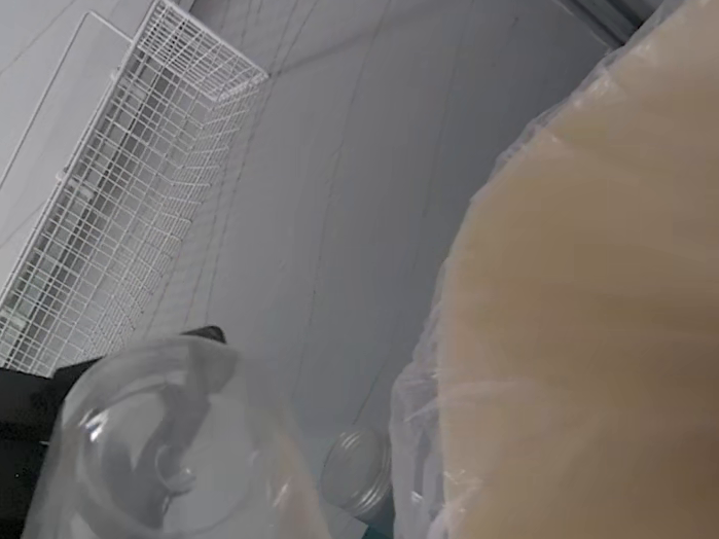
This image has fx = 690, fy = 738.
pixel <173, 217> range from camera - 24 in
lens-to-pixel <205, 48> distance - 24 in
pixel <381, 65>-pixel <601, 193> closer to camera - pixel <601, 193>
pixel <469, 49> z distance from camera - 28 in
